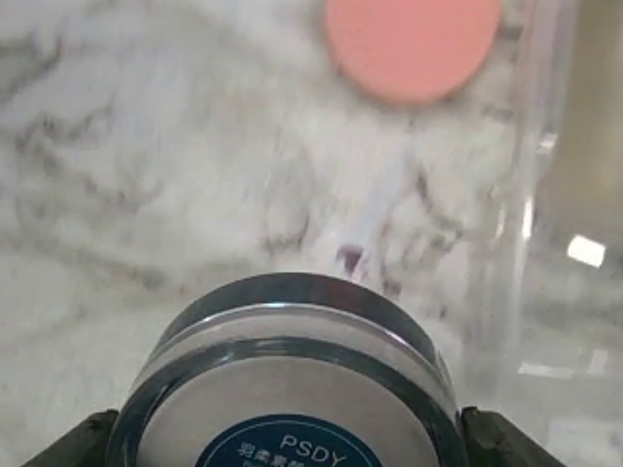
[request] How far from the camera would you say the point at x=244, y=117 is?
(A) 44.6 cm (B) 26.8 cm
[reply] B
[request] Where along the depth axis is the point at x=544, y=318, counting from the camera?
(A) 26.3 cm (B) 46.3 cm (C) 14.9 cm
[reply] A
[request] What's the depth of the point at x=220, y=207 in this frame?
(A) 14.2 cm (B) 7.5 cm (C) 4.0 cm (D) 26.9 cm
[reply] D
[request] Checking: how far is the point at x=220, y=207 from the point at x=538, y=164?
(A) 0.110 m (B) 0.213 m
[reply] A
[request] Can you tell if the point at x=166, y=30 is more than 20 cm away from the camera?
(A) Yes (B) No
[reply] A
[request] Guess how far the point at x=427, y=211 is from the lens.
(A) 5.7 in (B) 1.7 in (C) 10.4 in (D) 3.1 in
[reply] C
